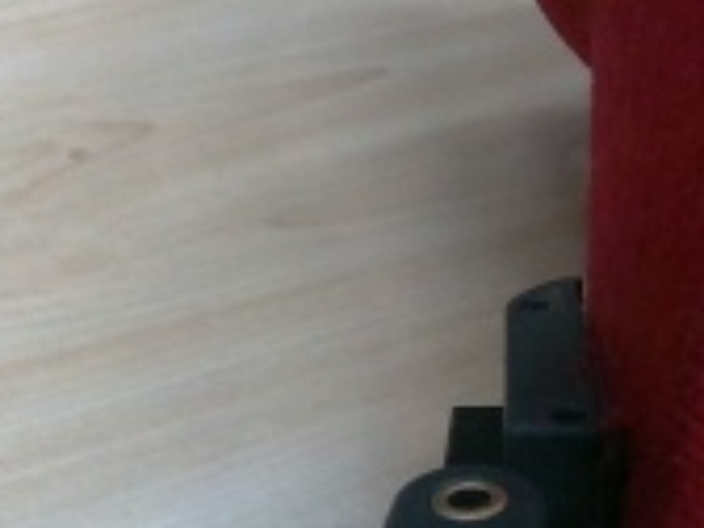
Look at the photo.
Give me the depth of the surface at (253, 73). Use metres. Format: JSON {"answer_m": 0.281}
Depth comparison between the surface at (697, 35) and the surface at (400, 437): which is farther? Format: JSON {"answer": "surface at (400, 437)"}
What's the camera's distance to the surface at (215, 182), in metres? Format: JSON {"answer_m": 0.247}
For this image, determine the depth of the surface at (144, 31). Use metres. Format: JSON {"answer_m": 0.296}
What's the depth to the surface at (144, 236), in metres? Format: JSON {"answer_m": 0.235}
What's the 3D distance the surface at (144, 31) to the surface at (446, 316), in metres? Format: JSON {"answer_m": 0.144}
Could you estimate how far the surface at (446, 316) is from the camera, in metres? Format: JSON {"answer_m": 0.213}
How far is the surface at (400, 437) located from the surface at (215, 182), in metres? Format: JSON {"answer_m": 0.091}
